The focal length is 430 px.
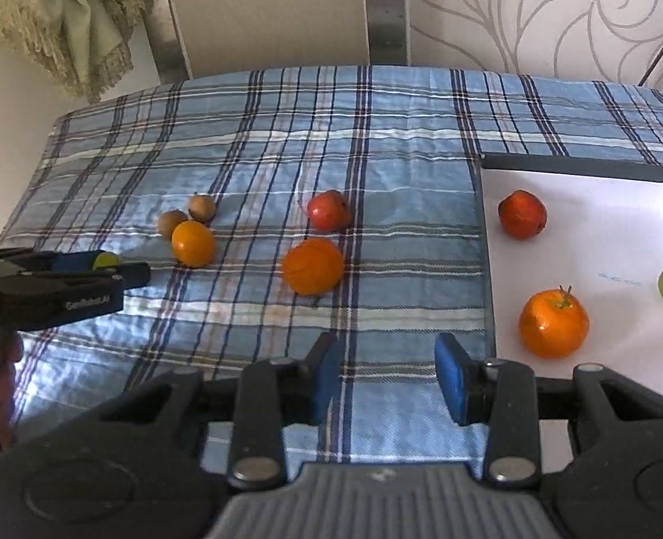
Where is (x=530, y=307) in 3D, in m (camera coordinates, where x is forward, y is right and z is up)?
(0.218, 0.106, -0.022)

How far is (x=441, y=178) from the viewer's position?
13.90 inches

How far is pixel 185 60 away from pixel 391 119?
374 mm

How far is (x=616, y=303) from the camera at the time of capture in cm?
23.8

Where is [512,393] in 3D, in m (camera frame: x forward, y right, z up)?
(0.077, 0.034, -0.025)

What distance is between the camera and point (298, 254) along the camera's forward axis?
0.911 ft

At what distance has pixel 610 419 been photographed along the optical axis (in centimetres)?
6.1

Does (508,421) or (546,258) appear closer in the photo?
(508,421)

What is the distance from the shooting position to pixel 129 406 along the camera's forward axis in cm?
7.5

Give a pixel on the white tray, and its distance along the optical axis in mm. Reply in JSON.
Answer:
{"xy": [615, 228], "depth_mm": 280}

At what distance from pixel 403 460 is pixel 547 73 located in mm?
617

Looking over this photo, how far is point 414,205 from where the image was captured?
334 millimetres

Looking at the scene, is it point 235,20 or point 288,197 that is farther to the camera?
point 235,20

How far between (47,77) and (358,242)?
569 millimetres

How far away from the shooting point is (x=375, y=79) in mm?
457

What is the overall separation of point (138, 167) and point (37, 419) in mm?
292

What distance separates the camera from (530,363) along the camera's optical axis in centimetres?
22.1

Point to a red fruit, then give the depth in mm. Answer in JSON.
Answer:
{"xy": [521, 214], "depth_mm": 277}

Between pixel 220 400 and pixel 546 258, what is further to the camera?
pixel 546 258
